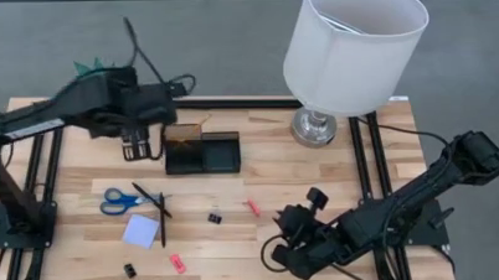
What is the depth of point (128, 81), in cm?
76.3
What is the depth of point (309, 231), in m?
0.822
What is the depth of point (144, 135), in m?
0.795
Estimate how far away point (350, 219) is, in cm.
72.2
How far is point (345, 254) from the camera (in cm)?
73.4
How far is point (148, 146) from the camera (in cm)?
79.0
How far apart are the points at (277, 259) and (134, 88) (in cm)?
46.6
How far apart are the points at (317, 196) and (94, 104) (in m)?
0.515
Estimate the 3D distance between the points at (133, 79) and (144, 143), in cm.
12.5
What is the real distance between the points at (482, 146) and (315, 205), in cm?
32.3
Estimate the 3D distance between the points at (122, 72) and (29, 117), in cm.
20.8
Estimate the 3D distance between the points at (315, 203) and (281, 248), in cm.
12.4
